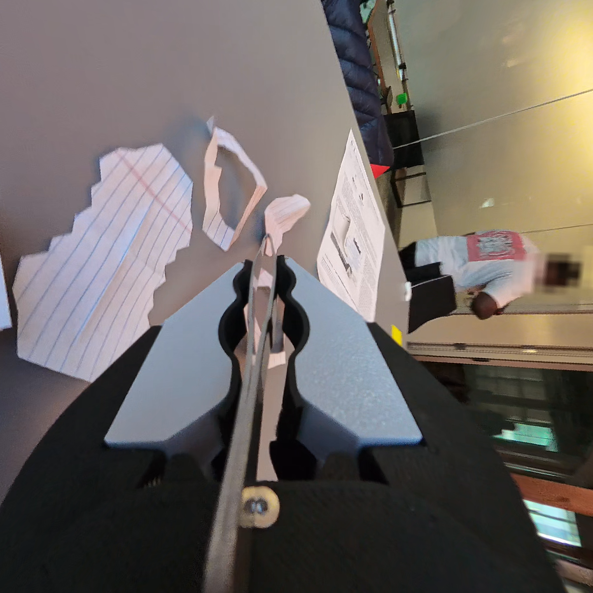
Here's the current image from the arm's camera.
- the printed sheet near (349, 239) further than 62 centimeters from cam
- no
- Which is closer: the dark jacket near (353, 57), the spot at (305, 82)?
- the spot at (305, 82)
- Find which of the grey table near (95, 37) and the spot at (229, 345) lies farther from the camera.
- the grey table near (95, 37)
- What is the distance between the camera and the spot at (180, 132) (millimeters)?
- about 190 millimeters
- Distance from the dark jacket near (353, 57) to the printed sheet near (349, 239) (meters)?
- about 0.504 meters
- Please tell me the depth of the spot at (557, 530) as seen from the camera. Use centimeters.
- about 433.6 centimeters
